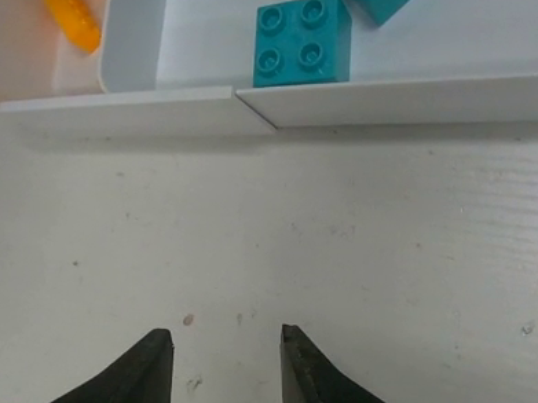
Q: How far from the tips of my gripper is the orange curved lego at (69, 10) in mm?
A: 198 millimeters
Q: how far is the white tray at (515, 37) off the gripper centerline, left or right in mm?
A: 97 millimeters to the right
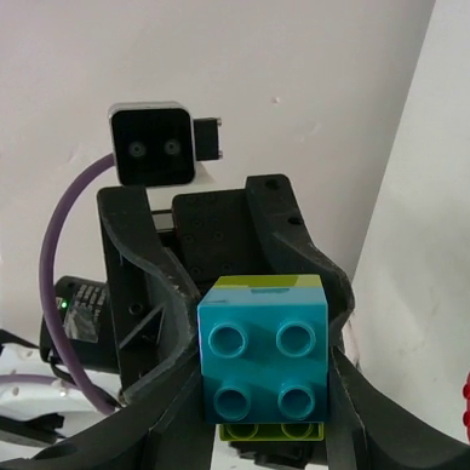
Q: How far from the tips of my gripper is the teal lego at (263, 324) in mm?
A: 33 millimeters
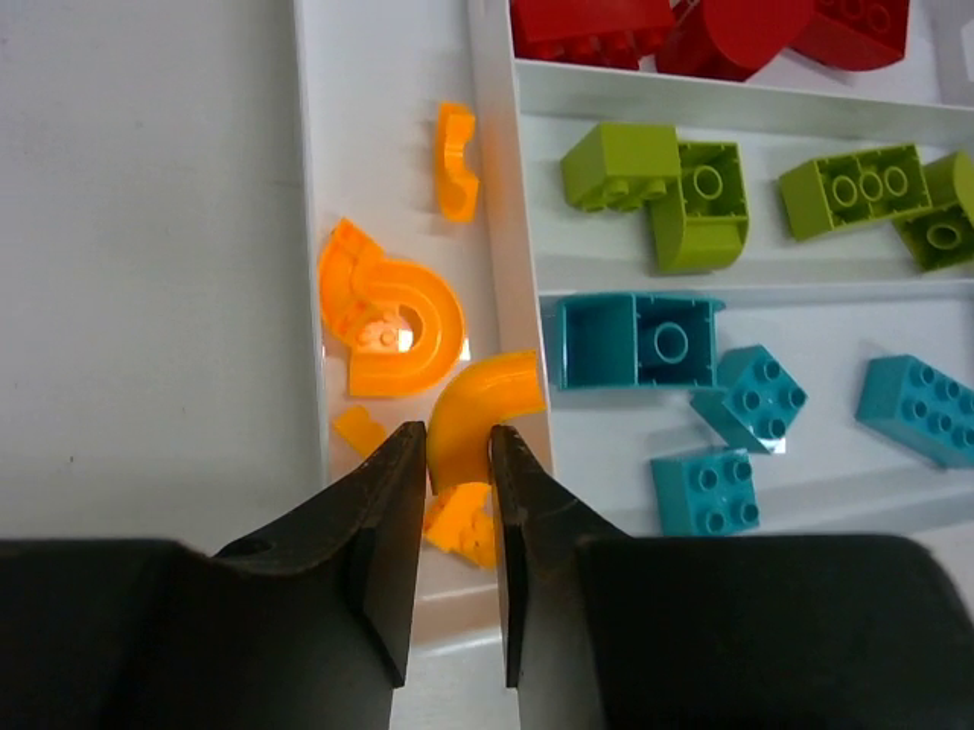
Q: How far from the tips of my gripper is the orange curved lego at (498, 388) in mm?
A: 16 millimeters
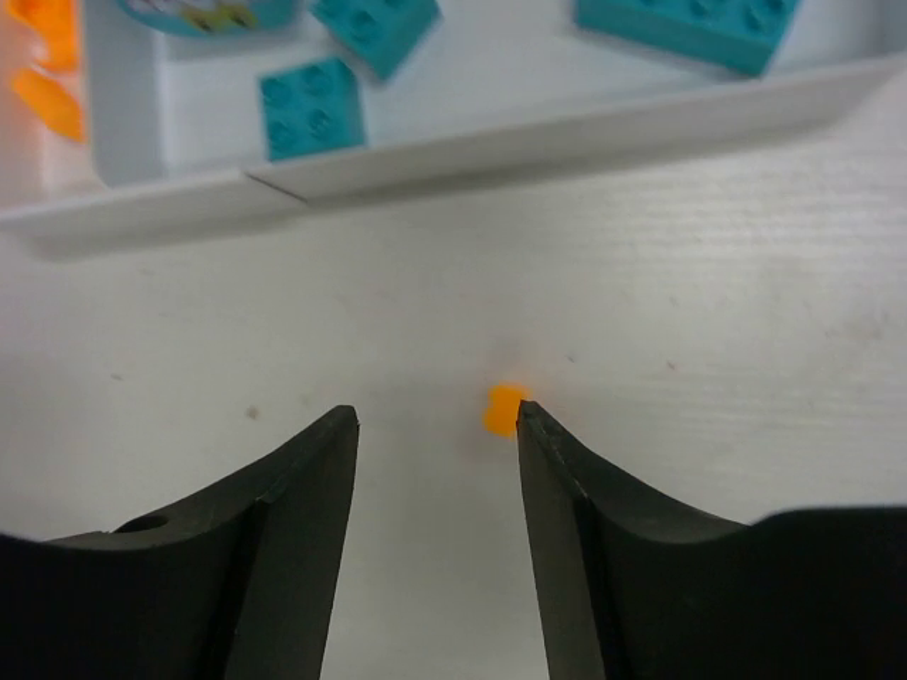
Q: How far from the tips of my gripper is the teal brick at (309, 102) in mm?
A: 120 millimeters
